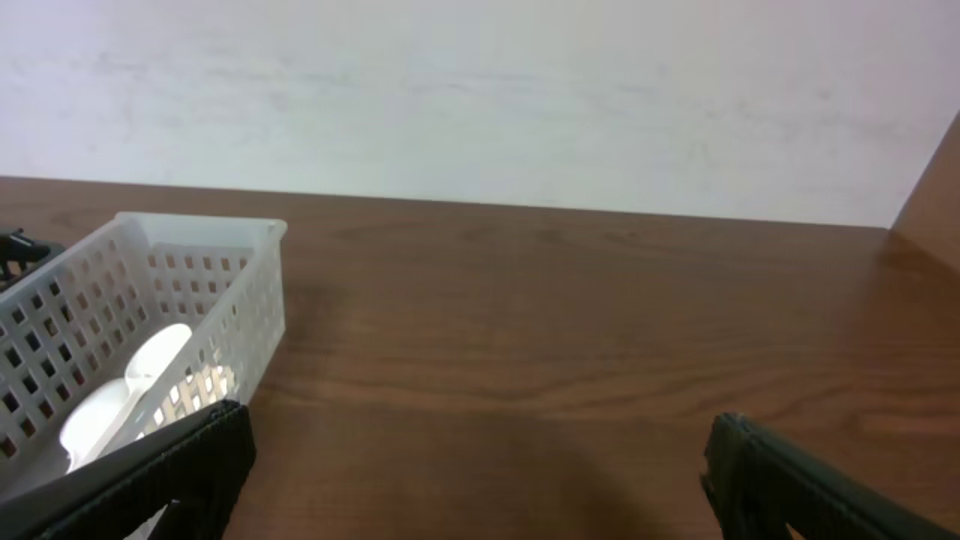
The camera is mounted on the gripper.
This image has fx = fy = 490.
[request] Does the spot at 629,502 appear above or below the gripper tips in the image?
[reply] below
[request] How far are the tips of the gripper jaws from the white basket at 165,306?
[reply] ~36.6 cm
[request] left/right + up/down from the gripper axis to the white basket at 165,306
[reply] left 24.0 cm / down 11.1 cm
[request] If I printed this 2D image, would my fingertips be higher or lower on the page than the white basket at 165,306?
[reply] lower
